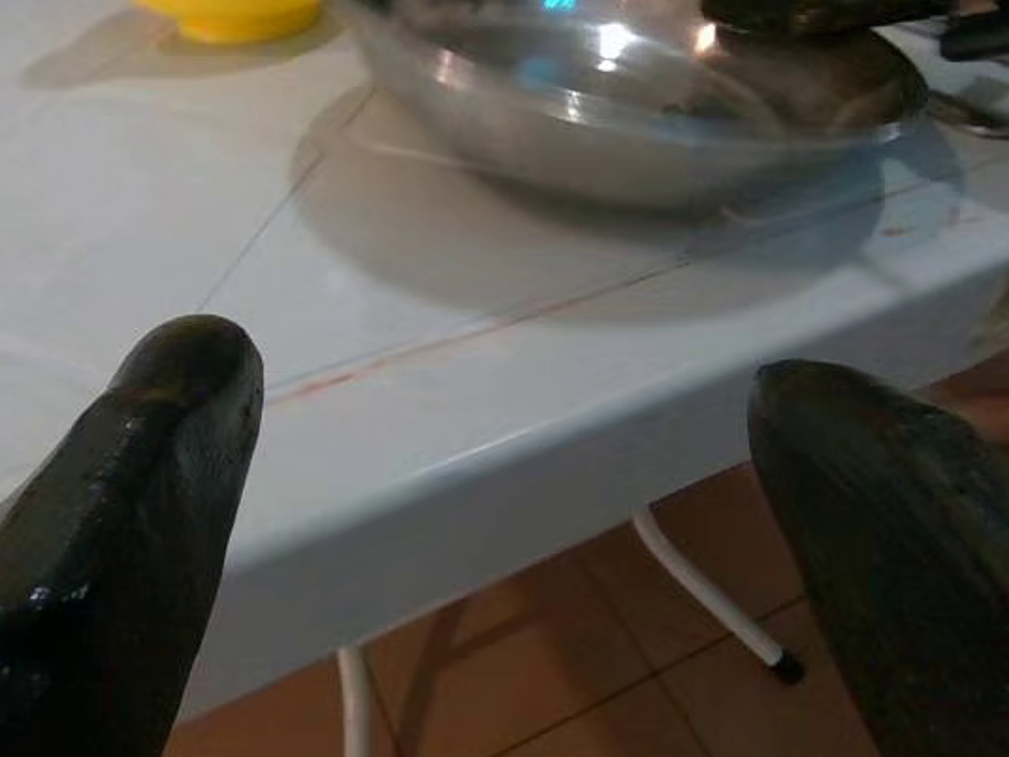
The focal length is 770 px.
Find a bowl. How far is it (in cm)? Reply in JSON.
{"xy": [554, 49], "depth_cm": 26.3}
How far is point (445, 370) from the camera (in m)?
0.16
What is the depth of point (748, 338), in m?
0.16
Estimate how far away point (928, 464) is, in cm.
6.8
